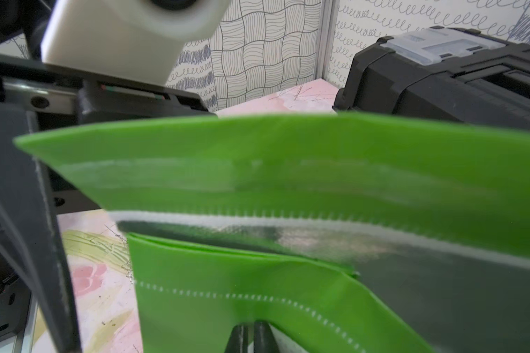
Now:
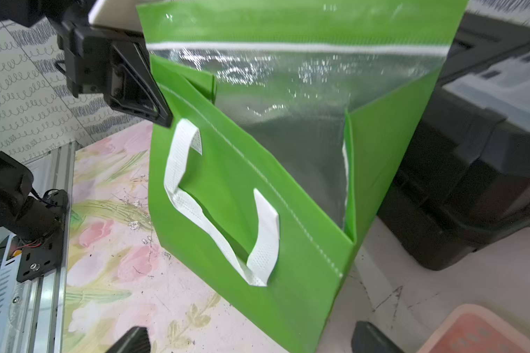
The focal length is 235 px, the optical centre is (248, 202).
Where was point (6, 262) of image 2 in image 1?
out of view
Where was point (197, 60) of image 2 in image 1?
moved
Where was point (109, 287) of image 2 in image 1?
out of view
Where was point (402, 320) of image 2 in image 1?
out of view
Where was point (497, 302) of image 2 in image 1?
out of view
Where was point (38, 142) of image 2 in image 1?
hidden
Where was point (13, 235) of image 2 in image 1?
out of view
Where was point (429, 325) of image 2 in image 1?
out of view
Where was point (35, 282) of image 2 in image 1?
out of view
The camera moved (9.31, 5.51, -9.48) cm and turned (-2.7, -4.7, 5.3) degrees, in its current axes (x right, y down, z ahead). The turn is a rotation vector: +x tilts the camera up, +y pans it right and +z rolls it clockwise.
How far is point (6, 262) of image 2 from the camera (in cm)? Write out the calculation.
In image 1: out of view, so can't triangulate
Depth by eye ≈ 43.9 cm
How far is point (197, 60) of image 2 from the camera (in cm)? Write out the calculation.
In image 1: it moved, so can't triangulate
Depth by eye ≈ 19.6 cm
